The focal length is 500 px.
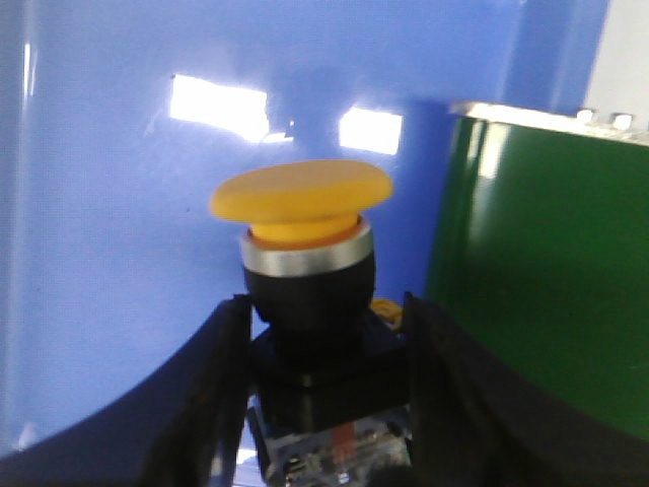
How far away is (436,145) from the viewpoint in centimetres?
23.6

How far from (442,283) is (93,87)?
179 millimetres

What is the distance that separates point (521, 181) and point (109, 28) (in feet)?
0.617

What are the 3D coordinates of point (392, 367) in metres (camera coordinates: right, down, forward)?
(0.016, 0.034, 0.116)

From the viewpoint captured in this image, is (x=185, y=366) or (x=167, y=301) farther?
(x=167, y=301)

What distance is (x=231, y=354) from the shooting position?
100 mm

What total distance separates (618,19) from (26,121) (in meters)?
0.270

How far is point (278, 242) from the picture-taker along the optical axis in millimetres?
108

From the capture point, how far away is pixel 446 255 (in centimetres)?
19.5

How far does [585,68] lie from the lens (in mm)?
214

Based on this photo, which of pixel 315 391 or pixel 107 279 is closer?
pixel 315 391

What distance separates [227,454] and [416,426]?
4.2cm

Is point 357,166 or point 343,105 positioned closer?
point 357,166

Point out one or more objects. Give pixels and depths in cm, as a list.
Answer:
- green belt (547, 263): 18.5 cm
- button (301, 194): 10.5 cm

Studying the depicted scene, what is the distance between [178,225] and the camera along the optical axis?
0.247 meters

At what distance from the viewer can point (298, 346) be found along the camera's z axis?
111 mm

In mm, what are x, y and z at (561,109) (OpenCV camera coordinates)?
(103, -49, 219)

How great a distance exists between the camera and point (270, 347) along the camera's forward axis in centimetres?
12.0
